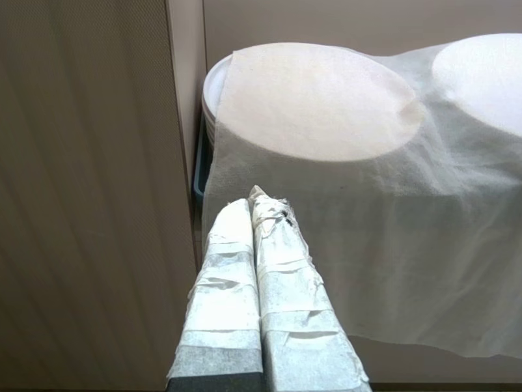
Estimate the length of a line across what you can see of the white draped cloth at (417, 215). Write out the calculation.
True span ≈ 38.8 cm
Edges: (417, 50), (417, 344)
Apparent span = 344 - 50 = 294 px
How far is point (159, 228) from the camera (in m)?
0.416
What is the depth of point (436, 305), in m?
0.510
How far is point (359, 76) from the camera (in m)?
0.479
